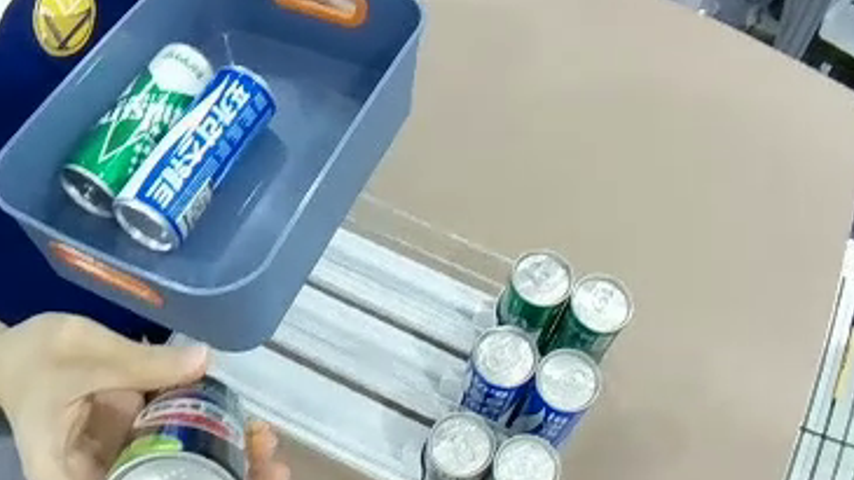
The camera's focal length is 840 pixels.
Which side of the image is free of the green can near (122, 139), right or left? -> right
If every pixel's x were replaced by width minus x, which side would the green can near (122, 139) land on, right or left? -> right
